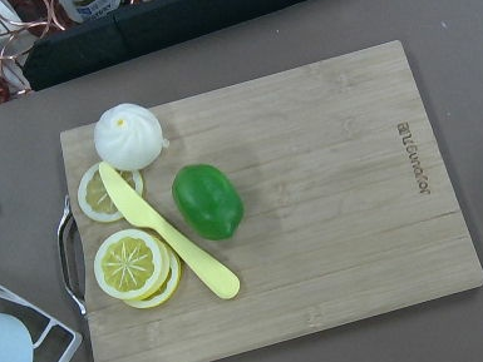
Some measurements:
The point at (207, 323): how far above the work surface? around 1.6 cm
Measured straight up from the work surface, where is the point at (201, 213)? around 5.5 cm
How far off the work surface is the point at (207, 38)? around 0.0 cm
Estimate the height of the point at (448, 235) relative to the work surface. around 1.5 cm
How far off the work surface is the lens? around 48.9 cm
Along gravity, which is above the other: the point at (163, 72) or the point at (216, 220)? the point at (216, 220)
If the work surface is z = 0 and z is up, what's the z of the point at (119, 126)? around 5.9 cm
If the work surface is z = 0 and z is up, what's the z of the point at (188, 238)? around 1.8 cm
